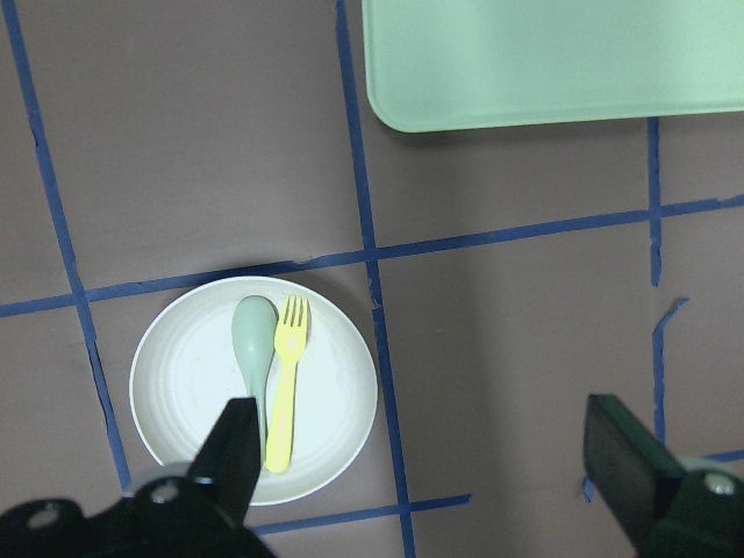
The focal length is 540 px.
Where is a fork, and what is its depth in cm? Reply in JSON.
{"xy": [291, 337], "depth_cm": 47.7}
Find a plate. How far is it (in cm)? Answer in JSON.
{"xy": [184, 377], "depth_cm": 49.9}
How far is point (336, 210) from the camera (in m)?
0.47
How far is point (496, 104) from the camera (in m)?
0.46
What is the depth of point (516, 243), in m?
0.48
